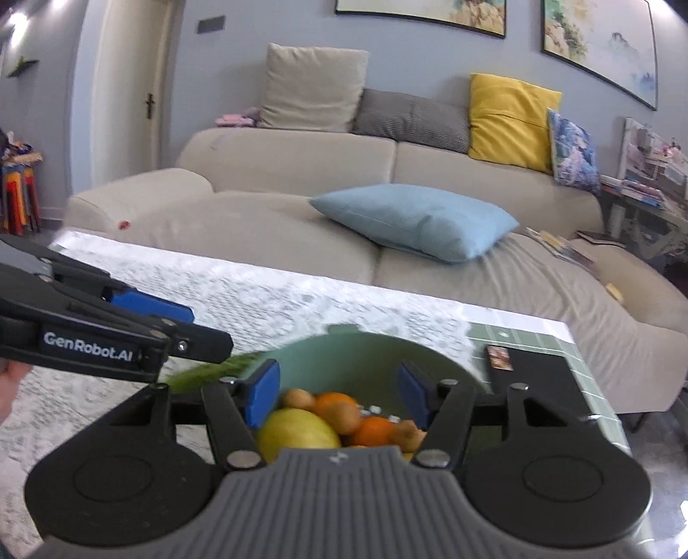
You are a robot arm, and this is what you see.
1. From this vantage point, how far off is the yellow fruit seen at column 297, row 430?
20.8 cm
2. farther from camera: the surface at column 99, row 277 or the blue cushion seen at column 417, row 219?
The blue cushion seen at column 417, row 219
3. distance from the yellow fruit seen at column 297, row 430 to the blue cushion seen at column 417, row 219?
56.3 cm
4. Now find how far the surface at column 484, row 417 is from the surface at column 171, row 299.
48.0 cm
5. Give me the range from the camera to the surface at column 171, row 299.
45.3 cm
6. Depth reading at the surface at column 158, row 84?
223.1 cm
